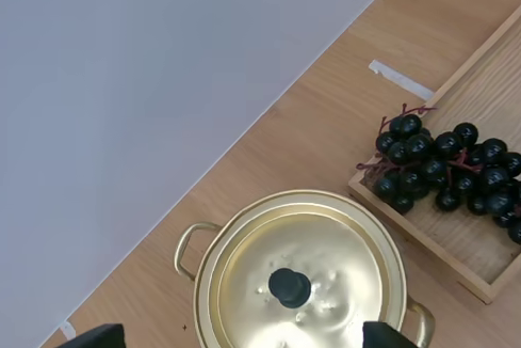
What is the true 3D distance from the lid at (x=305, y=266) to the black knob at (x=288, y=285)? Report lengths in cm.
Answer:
Around 3.2 cm
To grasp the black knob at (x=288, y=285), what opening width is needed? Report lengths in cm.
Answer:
Around 3.4 cm
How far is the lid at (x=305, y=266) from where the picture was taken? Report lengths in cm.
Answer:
Around 32.5 cm
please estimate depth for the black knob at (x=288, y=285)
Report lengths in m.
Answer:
Around 0.298 m
